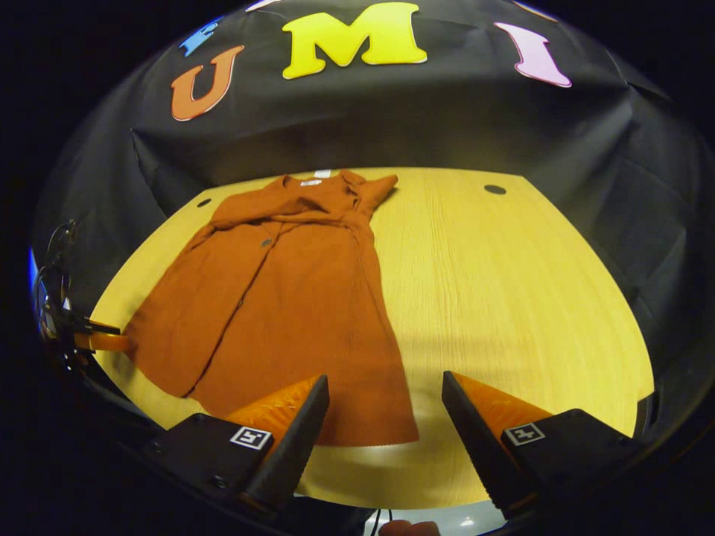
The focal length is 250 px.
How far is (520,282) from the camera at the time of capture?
25.0 centimetres

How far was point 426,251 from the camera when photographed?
31.5 cm

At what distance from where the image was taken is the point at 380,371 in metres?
0.195

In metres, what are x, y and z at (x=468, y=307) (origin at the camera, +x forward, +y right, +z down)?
(0.237, 0.121, 0.050)

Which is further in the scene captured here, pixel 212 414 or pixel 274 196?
pixel 274 196

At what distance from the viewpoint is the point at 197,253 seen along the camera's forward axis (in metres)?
0.362

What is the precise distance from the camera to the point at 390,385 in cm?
18.4

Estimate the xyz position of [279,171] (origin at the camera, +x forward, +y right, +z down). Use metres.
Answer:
(0.636, -0.240, -0.326)

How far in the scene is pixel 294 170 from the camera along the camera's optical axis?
63.1cm

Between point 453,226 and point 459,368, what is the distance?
0.256 meters

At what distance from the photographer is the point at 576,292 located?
21.8 cm

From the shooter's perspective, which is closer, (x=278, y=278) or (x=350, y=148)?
(x=278, y=278)

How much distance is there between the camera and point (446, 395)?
12.1 centimetres

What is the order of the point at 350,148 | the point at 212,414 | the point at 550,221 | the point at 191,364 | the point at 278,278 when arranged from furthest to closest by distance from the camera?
the point at 350,148
the point at 550,221
the point at 278,278
the point at 191,364
the point at 212,414

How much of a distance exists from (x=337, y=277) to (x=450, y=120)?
0.500 m

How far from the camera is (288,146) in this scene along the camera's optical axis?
1.833 feet

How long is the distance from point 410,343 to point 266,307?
0.554ft

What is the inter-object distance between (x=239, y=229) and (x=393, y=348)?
1.171 ft

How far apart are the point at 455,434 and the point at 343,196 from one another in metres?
0.435

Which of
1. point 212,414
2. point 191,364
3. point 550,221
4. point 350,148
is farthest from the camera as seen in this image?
point 350,148

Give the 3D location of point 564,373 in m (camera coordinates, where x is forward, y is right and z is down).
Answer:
(0.149, 0.208, 0.123)

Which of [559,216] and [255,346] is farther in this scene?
[559,216]

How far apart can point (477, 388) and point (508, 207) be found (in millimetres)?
432
